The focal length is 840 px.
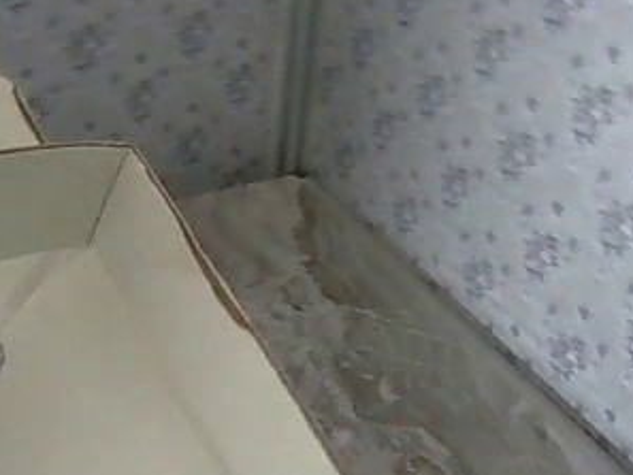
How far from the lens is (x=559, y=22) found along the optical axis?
65.1 cm

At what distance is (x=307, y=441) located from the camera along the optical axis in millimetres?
139

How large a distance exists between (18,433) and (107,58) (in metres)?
0.683

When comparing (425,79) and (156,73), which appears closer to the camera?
(425,79)

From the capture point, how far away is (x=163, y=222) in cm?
14.8

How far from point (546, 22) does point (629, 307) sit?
0.227m

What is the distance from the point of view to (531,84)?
2.252 ft

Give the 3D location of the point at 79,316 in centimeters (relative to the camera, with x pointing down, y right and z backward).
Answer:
(1.7, -5.2, -17.9)

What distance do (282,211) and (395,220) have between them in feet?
0.401

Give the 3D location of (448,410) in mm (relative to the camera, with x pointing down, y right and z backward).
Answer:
(144, 109, -685)

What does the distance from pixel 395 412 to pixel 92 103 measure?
1.441ft

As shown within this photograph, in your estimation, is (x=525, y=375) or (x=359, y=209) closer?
(x=525, y=375)

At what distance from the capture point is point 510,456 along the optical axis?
0.650 meters

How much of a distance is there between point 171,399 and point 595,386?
0.589 m

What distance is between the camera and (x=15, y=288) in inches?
7.63

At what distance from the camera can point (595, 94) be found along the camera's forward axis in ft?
2.081

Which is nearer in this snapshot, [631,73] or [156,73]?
[631,73]

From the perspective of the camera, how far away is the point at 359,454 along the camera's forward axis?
2.080 ft

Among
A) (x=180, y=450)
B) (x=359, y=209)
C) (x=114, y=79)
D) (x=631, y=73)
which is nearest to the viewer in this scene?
(x=180, y=450)

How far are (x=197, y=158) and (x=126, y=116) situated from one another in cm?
10.7

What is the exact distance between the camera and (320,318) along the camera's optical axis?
2.509ft

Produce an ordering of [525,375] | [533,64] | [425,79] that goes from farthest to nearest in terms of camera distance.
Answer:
1. [425,79]
2. [525,375]
3. [533,64]

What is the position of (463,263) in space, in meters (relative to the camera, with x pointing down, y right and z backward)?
(0.026, 0.138, -0.799)
